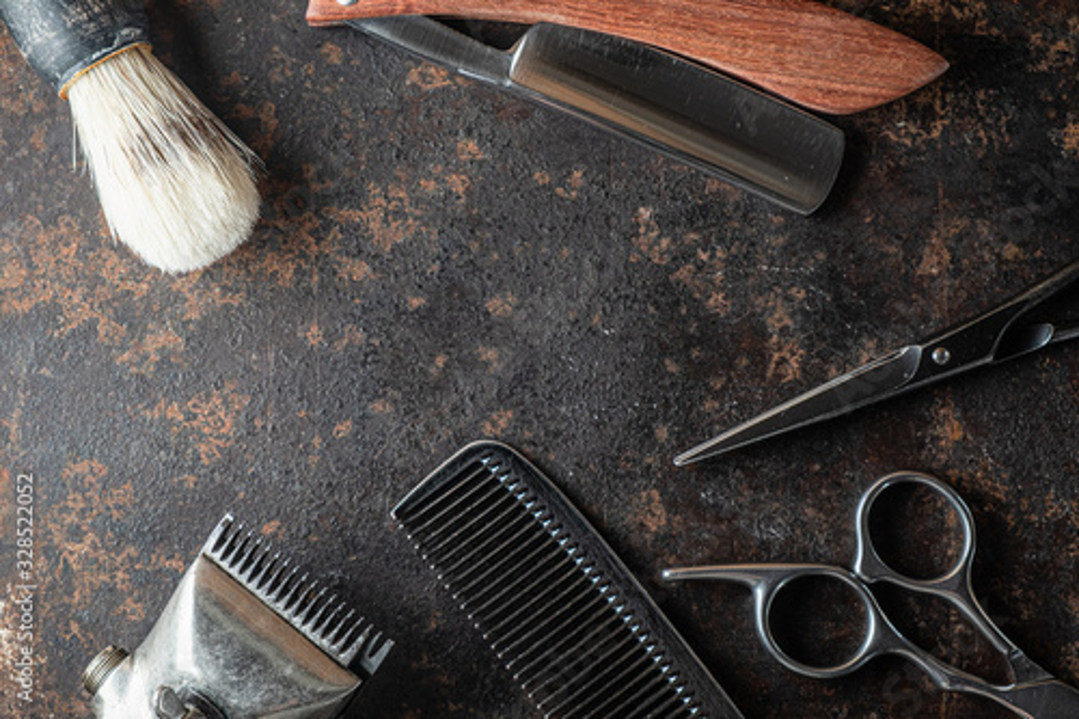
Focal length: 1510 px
what depth is the black comb at
Answer in a sentence. The black comb has a depth from the camera of 13.2 in.
Please tell me the depth of the scissors blade at (818,404) as seen from the camera. Answer in a sentence. The image puts the scissors blade at (818,404) at a depth of 12.9 in.
The white brush bristle: less than 30 in from camera? yes
From the camera, how far is point (301,432)? Tell me briefly. The distance between the lens and point (301,432) is 13.5 in.
What is the distance between the camera and point (644,437)? Tell me briefly. The image puts point (644,437) at a depth of 13.4 in.
Point (944,65) is how far from the camera? Answer in a sentence. The distance from the camera to point (944,65) comes out to 13.0 in.
